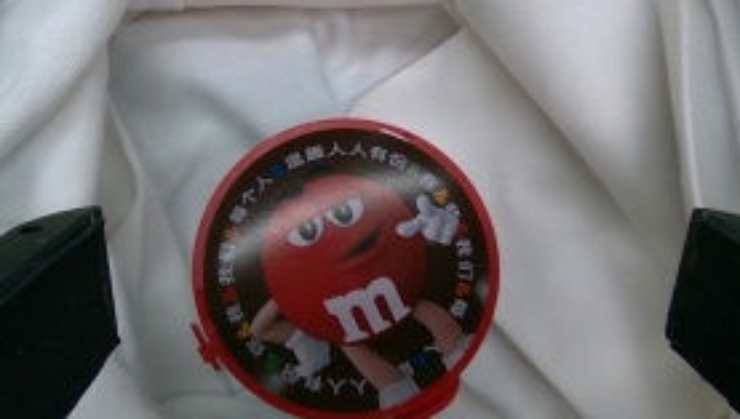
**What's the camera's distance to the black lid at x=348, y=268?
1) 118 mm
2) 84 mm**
1)

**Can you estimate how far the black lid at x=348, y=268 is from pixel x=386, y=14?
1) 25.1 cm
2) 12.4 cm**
2)

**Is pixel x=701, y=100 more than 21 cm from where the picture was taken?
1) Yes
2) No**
2)

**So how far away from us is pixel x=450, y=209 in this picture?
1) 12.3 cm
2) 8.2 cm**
1)

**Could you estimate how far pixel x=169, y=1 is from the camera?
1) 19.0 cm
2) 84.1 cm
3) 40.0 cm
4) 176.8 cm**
1)

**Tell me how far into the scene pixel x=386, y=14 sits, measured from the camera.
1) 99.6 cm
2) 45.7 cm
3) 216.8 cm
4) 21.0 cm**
4)

